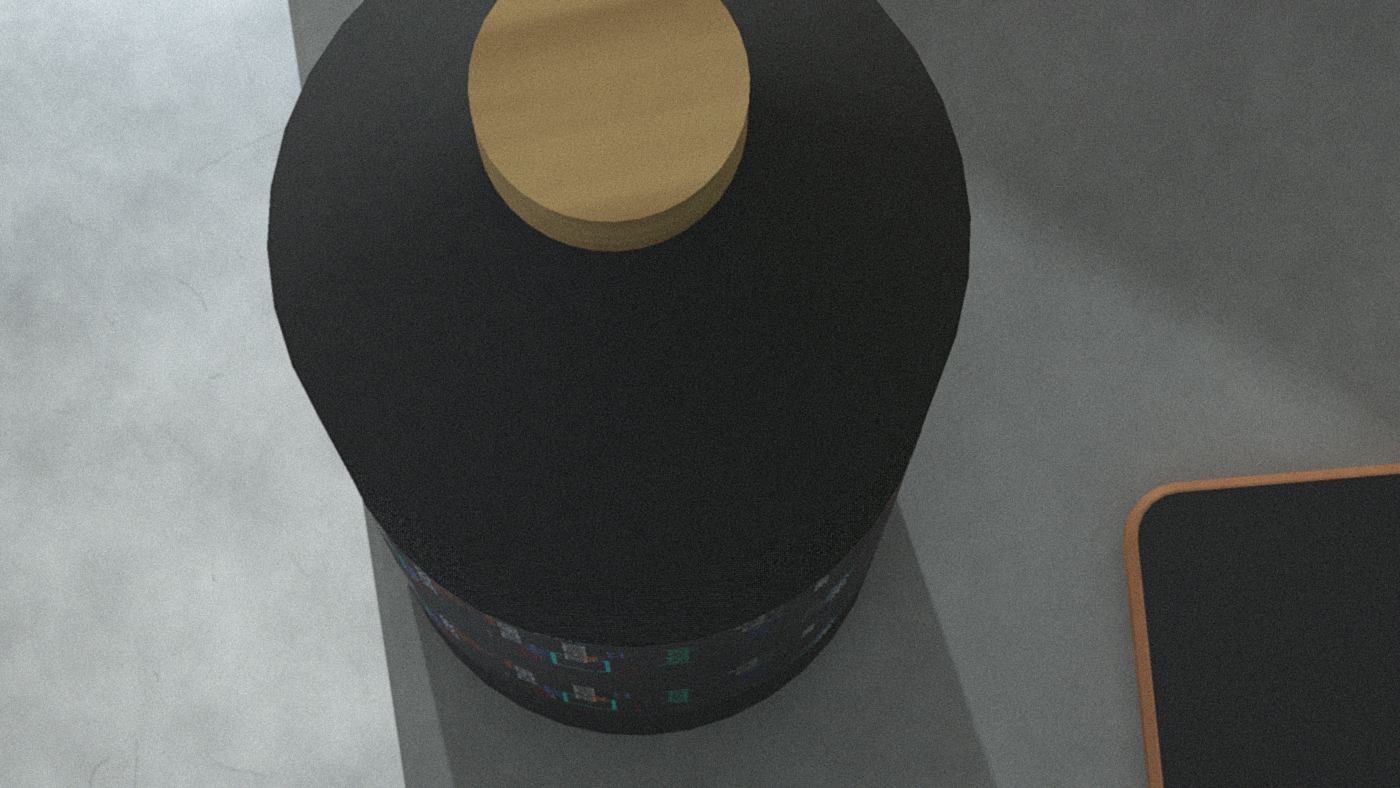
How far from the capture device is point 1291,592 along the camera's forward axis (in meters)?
0.739

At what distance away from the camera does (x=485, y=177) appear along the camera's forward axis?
0.460m

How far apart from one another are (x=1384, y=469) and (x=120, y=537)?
83.0 cm

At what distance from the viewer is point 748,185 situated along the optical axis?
468 millimetres

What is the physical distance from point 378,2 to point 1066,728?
0.270m

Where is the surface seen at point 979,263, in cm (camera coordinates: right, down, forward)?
(5.1, -2.4, 75.7)

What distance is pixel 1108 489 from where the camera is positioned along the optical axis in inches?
29.53

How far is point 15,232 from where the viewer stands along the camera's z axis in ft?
4.992

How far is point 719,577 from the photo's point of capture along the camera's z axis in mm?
525

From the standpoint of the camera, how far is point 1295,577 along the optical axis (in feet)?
2.426

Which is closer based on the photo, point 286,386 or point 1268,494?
point 1268,494

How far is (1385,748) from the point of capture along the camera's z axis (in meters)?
0.734

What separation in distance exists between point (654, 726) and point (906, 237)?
0.777ft

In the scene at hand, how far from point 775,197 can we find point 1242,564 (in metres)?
0.285

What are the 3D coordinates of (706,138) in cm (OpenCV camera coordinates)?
(0.1, -2.7, 44.2)

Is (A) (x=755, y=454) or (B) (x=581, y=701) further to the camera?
(B) (x=581, y=701)

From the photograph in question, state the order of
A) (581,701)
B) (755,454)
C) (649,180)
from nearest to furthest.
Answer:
1. (649,180)
2. (755,454)
3. (581,701)

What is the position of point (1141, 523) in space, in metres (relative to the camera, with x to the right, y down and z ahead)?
(0.079, 0.023, 0.741)

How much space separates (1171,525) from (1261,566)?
0.057 ft

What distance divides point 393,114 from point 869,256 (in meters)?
0.059

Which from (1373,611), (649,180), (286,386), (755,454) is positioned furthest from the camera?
(286,386)

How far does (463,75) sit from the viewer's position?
47.5 cm

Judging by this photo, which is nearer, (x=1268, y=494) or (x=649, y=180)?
(x=649, y=180)
